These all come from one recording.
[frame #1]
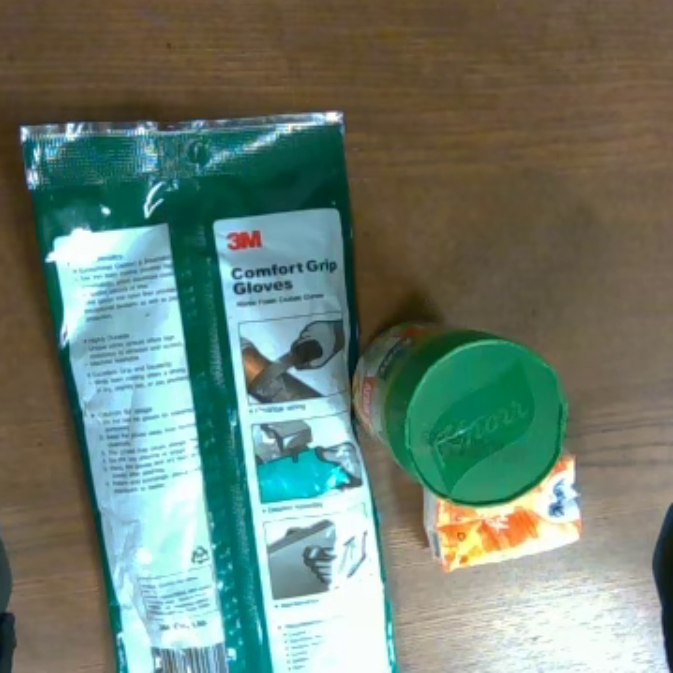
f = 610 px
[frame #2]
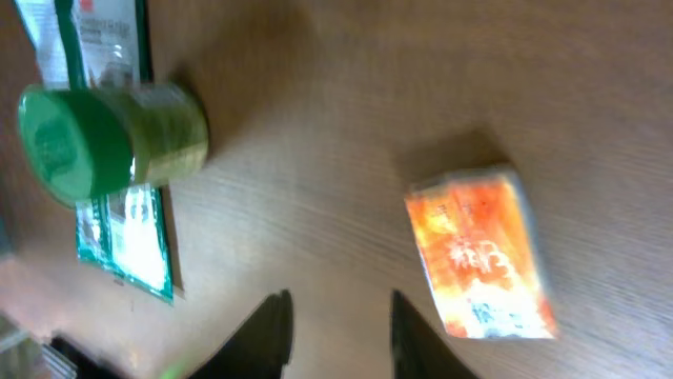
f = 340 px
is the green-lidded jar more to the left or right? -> left
